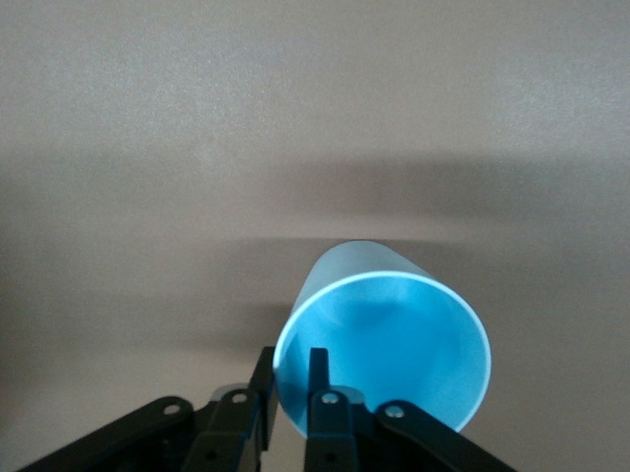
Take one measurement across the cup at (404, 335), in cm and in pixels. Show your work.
Physical size ≈ 7.0 cm
Opposite edges: (277, 340), (484, 332)
Size in the image = √((484 − 277)² + (340 − 332)²) = 207 px
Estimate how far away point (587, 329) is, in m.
0.219
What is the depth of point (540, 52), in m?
0.183
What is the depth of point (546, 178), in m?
0.198
